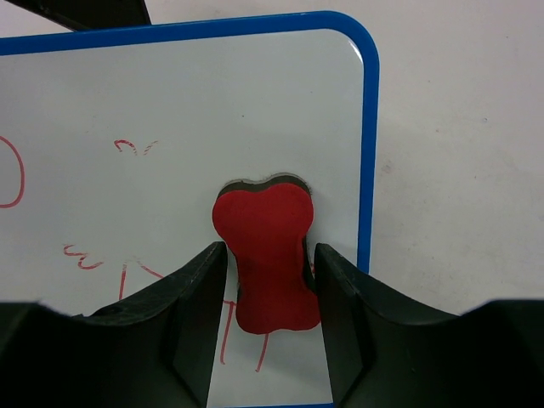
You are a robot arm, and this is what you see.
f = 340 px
**Question:** How far the fingers are from the red stroke at (14,203)? Roughly is fine.
**Answer:** 11 cm

**Question:** how far is the red looped drawing at (120,142) in front of gripper along the direction its pointing
Roughly is fine.
**Answer:** 2 cm

**Question:** Say the depth of the red eraser at (263,218). Roughly is fine.
**Answer:** 13 cm

**Question:** How far left or right of the fingertips is the red looped drawing at (120,142)? Roughly is fine.
**Answer:** 6 cm to the left

